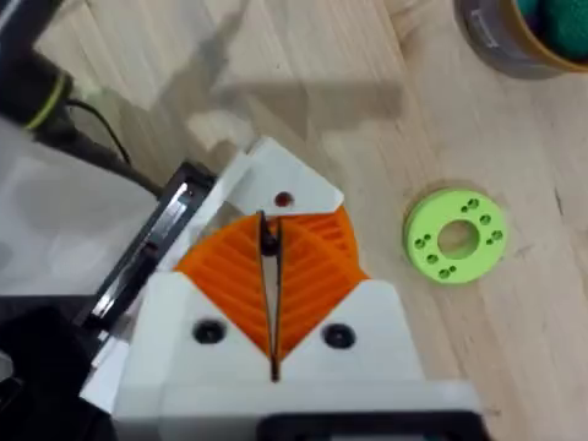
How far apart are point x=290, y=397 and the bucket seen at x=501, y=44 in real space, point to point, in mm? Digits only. 327
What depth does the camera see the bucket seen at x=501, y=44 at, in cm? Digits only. 33.5
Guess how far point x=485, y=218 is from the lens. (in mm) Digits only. 414
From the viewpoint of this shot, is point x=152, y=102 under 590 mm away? Yes
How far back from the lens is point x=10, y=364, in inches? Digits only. 55.0
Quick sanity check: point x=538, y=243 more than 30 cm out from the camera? Yes
